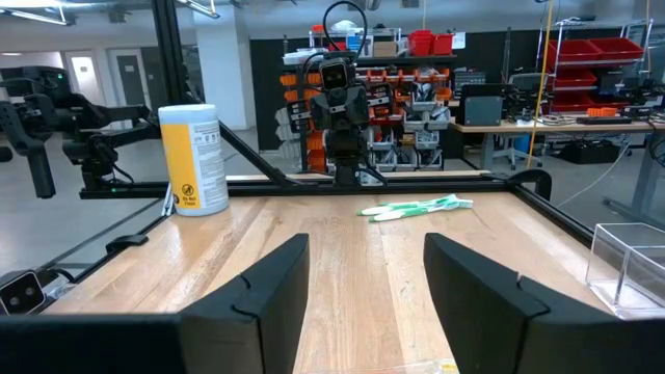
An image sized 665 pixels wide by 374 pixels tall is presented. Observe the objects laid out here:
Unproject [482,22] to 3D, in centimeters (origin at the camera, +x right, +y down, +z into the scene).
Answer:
(212.8, -236.8, 472.2)

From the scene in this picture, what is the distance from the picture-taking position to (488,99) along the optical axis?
223.1 cm

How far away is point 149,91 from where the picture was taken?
17.158 feet

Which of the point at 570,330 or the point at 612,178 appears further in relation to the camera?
the point at 612,178

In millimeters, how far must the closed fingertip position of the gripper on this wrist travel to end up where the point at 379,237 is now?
459

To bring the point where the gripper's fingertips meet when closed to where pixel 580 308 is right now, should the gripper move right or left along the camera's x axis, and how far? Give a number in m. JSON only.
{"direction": "right", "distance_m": 0.034}

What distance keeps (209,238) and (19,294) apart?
25.1cm

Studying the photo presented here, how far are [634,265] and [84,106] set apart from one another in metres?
0.955

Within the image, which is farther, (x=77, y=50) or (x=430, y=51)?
(x=77, y=50)

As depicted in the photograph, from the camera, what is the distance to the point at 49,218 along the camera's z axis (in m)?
2.921

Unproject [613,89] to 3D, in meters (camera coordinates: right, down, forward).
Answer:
(3.540, -1.240, 4.162)

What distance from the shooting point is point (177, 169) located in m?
0.645

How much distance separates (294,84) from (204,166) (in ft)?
7.192

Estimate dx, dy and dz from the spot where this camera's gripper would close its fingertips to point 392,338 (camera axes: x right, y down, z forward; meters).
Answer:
(0.049, 0.134, 0.228)

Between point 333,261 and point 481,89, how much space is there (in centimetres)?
214.9

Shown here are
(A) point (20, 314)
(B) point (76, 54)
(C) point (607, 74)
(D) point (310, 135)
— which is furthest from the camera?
(B) point (76, 54)

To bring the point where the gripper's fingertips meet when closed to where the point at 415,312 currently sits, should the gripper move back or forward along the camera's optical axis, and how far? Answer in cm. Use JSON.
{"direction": "forward", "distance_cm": 26.4}

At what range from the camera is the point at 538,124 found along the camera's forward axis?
226.8 centimetres

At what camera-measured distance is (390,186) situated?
76.0 centimetres

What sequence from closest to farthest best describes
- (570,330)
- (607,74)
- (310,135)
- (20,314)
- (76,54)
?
(570,330)
(20,314)
(310,135)
(607,74)
(76,54)

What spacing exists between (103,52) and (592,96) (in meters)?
7.091

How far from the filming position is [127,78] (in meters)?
5.199

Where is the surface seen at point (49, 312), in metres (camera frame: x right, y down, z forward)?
(-0.339, 0.148, 0.392)

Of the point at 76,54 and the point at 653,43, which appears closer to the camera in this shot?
the point at 653,43

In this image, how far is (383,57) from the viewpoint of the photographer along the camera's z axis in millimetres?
2329

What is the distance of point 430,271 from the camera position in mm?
100

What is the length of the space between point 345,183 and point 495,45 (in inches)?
187.84
